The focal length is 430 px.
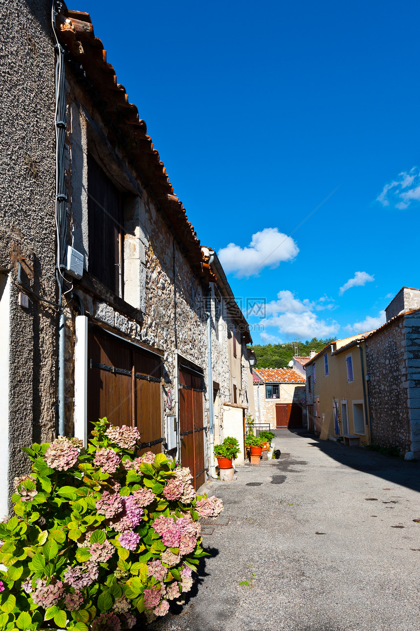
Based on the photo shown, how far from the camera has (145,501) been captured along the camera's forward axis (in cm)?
260

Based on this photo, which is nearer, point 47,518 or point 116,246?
point 47,518

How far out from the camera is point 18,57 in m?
2.66

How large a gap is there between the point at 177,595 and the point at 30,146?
2.92 meters

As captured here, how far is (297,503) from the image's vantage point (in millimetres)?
6828

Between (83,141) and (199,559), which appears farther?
(199,559)

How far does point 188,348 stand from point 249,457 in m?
6.18

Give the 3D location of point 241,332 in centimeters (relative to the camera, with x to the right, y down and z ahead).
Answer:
(128, 69, 1723)

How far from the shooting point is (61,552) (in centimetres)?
218

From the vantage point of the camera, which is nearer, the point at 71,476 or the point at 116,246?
the point at 71,476

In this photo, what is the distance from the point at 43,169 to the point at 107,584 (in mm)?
2560

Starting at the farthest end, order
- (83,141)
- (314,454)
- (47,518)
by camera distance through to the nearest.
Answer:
(314,454) → (83,141) → (47,518)

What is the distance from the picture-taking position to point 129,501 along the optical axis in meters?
2.53

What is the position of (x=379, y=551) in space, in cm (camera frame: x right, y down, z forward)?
(175, 245, 447)

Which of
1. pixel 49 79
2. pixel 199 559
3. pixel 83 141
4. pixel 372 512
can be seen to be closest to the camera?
pixel 49 79

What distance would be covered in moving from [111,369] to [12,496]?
163cm

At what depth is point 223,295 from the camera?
1234 centimetres

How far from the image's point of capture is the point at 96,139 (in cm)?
394

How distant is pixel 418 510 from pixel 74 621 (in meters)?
5.72

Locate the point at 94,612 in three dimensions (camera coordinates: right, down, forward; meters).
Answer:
(-0.60, 1.55, 2.25)

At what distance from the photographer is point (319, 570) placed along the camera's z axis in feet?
13.0

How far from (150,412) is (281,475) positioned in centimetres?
585

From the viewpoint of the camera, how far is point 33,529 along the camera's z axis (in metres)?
2.20
